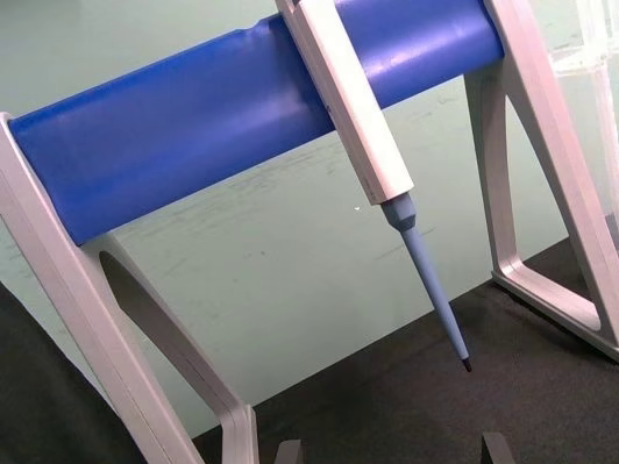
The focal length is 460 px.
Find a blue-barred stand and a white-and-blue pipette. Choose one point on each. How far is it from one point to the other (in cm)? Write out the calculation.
Blue-barred stand: at (176, 129), depth ≈ 23.3 cm
White-and-blue pipette: at (355, 111), depth ≈ 22.0 cm
Gap in the image plane ≈ 9.2 cm
Depth gap = 23.3 - 22.0 = 1.3 cm
Straight-line distance = √(gap in the image plane² + depth gap²) = √(9.2² + 1.3²) = 9.3 cm
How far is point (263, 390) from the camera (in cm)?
74.5
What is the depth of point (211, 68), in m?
0.234
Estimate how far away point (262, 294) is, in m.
0.697
